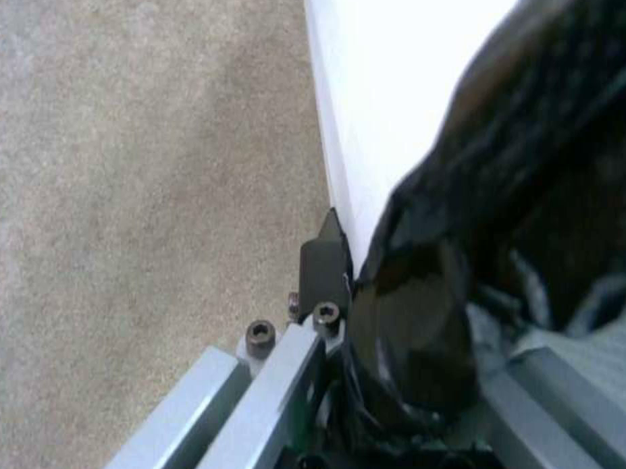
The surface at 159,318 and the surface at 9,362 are 11 centimeters apart.
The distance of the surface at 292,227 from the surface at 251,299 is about 7 centimeters.
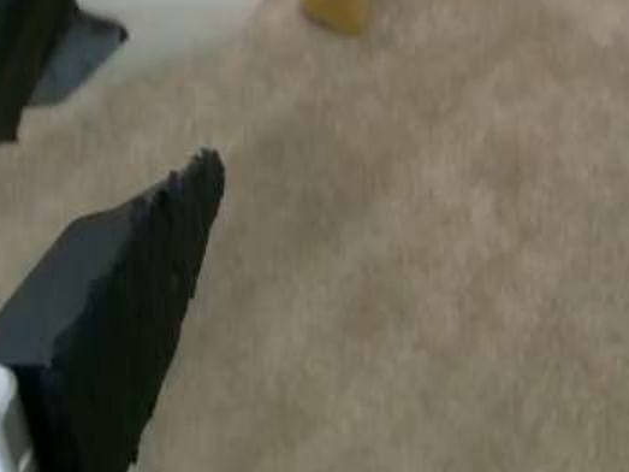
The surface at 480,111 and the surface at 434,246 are 18 centimeters apart.
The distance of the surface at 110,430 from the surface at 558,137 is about 70 centimeters.
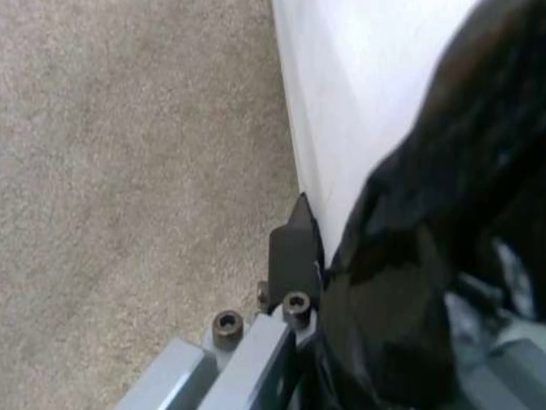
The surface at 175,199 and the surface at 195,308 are 7 centimeters apart.
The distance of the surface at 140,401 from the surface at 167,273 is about 21 centimeters.
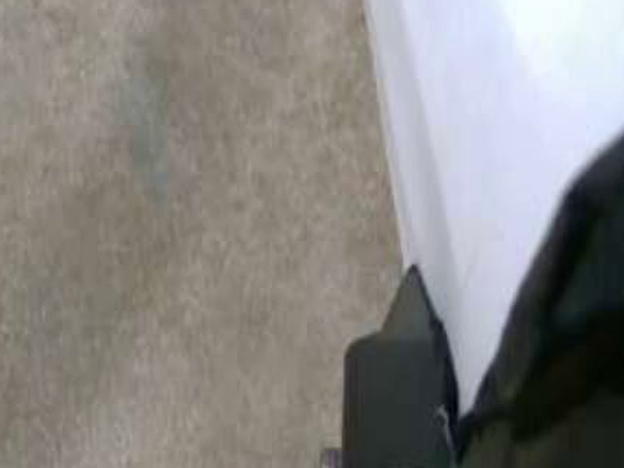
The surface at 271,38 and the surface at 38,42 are 14 centimeters apart.
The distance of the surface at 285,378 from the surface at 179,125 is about 13 centimeters.
